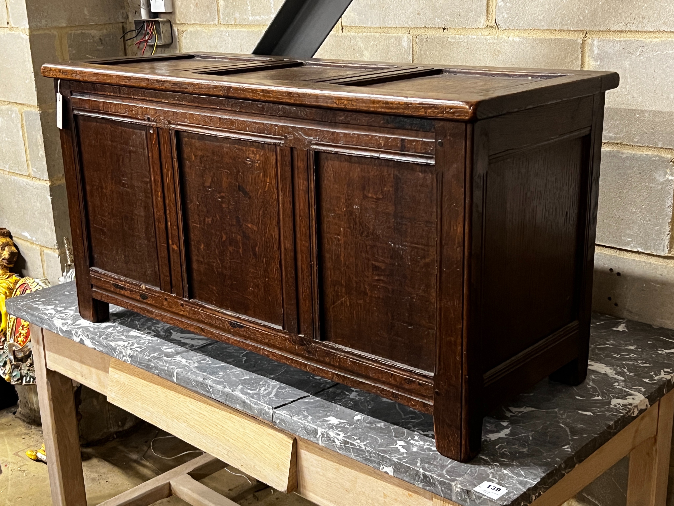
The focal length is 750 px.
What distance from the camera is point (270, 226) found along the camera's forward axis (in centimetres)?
139

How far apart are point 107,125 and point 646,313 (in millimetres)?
1285

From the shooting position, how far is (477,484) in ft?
3.77

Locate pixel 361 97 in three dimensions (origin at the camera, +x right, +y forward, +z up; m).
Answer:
(0.04, 1.15, 0.24)

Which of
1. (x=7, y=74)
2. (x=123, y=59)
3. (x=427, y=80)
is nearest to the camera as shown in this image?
(x=427, y=80)

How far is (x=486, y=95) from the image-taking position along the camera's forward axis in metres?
1.07

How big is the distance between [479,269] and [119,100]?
880 millimetres

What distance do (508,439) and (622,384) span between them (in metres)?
0.32

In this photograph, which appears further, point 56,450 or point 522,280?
point 56,450

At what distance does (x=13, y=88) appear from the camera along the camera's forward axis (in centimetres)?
266

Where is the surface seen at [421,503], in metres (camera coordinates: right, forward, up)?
(0.14, 1.24, -0.42)

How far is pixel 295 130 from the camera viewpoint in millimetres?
1288

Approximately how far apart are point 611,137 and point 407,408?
2.60 ft

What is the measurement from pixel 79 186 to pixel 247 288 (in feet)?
1.82

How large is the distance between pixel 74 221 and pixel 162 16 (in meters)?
1.12

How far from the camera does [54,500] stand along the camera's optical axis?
221 centimetres

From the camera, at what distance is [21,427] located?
3.04 m

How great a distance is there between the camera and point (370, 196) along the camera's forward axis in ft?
4.02

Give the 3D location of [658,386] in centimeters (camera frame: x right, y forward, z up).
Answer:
(62, 144, -26)

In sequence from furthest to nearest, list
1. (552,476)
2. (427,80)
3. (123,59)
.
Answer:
(123,59)
(427,80)
(552,476)

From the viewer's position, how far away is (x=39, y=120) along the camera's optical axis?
261 centimetres

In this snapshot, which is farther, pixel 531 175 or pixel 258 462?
pixel 258 462

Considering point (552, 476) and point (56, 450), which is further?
point (56, 450)
